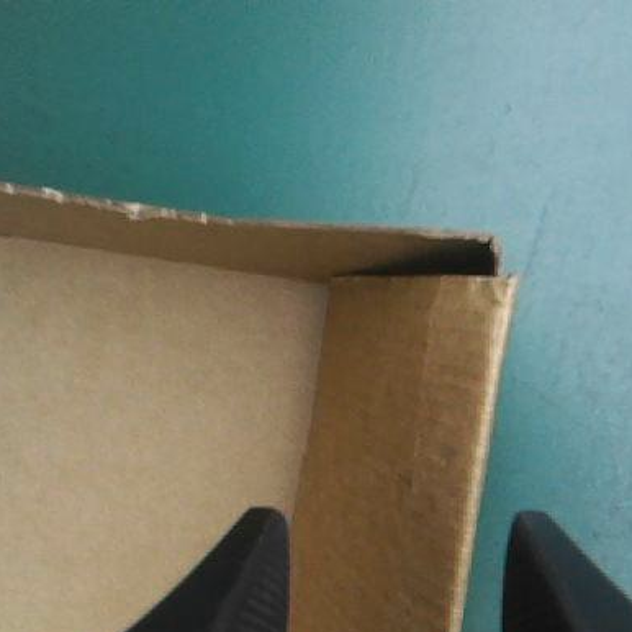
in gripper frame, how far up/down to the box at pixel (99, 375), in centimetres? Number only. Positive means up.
-3.4
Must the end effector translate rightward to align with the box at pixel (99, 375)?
No
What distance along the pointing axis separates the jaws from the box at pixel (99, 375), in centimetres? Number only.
16.0
